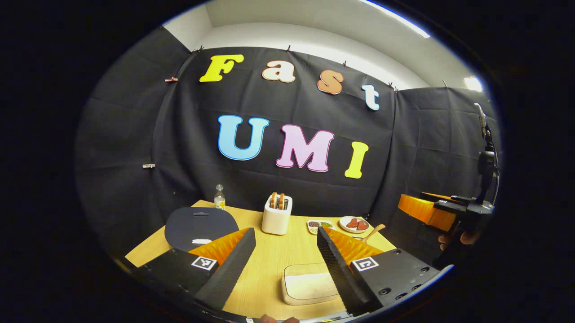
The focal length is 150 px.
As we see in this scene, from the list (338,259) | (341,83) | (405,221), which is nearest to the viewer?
(338,259)

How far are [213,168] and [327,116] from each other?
2.771ft

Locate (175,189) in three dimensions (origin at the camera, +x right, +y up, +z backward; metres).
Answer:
(-0.845, -0.209, -0.797)

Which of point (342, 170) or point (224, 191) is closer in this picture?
point (224, 191)

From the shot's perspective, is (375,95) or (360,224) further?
(375,95)

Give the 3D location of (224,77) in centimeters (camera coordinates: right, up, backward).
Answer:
(-47.4, 70.7, -77.4)

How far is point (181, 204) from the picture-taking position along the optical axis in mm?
820

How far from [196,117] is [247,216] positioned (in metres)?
0.80

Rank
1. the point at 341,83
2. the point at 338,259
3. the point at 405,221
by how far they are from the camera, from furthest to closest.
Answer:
the point at 341,83
the point at 405,221
the point at 338,259

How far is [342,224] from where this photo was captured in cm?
75.9

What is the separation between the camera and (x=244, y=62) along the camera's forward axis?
2.553 feet

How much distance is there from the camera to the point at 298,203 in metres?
0.96

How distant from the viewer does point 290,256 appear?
467 mm

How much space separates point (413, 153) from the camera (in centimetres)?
79.5

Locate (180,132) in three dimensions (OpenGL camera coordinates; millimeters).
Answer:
(-767, 251, -763)

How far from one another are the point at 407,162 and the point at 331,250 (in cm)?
114.1

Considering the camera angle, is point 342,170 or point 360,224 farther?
point 342,170

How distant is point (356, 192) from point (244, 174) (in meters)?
0.83

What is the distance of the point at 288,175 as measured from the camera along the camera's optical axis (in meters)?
0.93

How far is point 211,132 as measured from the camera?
0.81 metres

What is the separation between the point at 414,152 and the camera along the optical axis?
788 millimetres

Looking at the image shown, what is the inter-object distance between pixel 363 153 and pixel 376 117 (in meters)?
0.36

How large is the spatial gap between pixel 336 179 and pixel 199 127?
1017 mm
